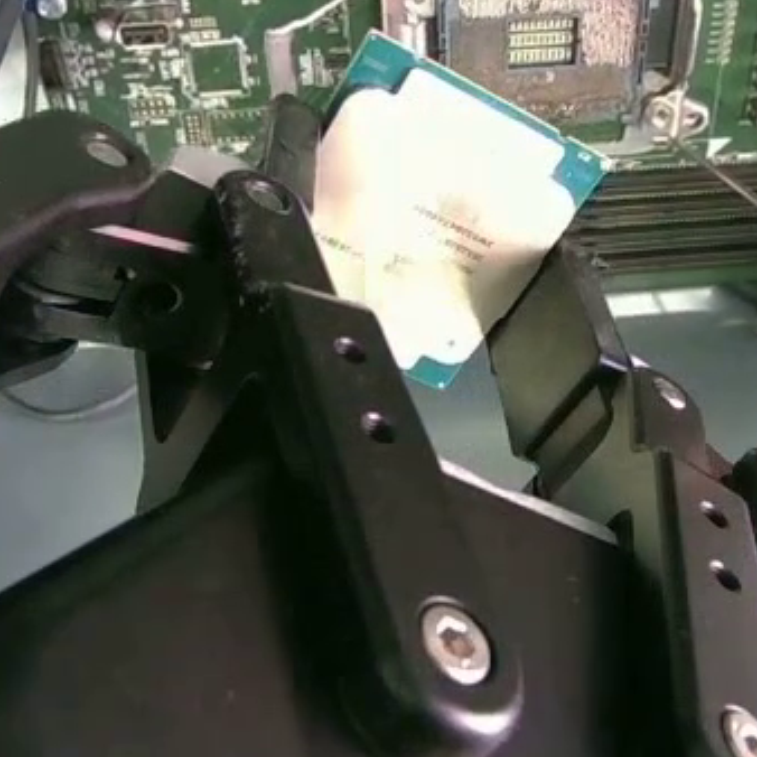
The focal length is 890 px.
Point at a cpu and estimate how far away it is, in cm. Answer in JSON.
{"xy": [437, 229], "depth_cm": 14.5}
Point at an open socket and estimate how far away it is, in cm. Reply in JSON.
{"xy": [545, 30], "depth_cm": 24.8}
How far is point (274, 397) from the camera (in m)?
0.083
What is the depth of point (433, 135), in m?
0.138
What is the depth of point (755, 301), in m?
0.297
